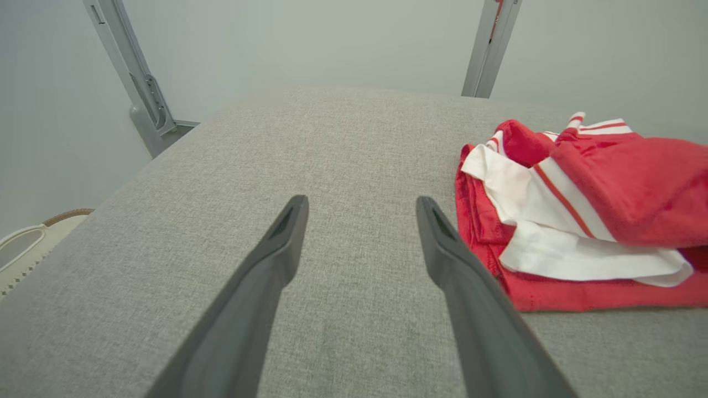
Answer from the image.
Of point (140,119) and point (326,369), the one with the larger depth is point (140,119).
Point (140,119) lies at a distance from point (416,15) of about 71.5 cm.
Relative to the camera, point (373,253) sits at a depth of 18.8 cm.
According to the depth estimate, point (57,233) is 49.8 cm from the camera.
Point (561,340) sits 14.8 cm from the camera.
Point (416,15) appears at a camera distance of 61.5 cm.
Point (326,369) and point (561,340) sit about 13.4 cm from each other.
